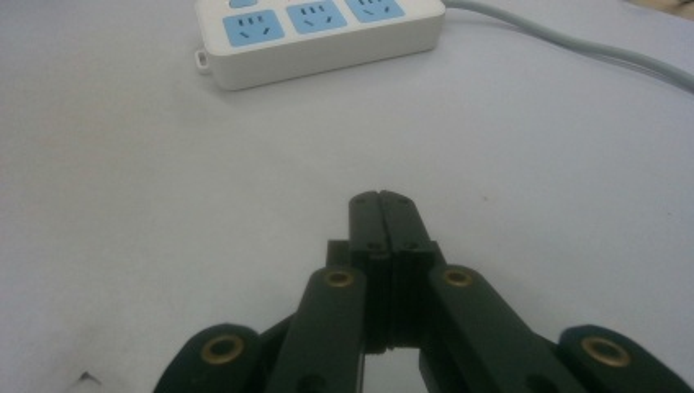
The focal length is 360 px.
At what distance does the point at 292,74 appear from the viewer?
24.0 centimetres

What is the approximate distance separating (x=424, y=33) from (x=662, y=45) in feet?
0.669

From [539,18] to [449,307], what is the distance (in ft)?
1.081

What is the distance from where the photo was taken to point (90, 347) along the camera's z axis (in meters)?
0.149

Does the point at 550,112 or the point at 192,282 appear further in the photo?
the point at 550,112

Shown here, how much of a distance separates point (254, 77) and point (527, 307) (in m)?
0.205

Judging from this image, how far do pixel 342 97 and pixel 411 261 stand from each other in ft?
0.582

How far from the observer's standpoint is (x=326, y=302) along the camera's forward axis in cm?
6.6

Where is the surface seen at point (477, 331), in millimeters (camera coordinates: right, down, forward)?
(21, 22, 57)

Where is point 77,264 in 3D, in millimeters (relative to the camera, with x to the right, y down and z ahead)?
(-128, 33, 169)

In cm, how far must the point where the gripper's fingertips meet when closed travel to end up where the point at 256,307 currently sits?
8.2

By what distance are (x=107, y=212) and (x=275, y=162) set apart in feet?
0.299

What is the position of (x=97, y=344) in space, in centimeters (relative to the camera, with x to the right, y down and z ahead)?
(-10.6, 6.3, 15.0)

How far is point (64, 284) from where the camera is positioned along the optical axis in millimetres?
163

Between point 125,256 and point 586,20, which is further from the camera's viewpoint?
point 586,20

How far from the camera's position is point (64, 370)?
0.473 feet

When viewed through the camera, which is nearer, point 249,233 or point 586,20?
point 249,233

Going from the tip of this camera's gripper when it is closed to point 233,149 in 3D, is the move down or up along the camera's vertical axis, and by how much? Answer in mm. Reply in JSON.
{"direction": "up", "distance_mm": 34}

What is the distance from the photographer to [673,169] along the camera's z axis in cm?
21.5

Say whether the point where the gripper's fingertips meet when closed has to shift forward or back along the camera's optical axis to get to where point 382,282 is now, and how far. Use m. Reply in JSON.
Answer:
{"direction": "back", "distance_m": 0.031}

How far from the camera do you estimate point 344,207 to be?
0.629ft

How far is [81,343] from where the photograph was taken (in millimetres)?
150

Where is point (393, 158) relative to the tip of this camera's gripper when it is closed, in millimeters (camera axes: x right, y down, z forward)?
(19, -29, 99)

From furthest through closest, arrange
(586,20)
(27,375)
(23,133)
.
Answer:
(586,20) → (23,133) → (27,375)

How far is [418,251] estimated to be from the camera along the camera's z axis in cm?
8.1

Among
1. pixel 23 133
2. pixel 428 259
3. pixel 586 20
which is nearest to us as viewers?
pixel 428 259

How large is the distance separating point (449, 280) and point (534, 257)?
133 mm
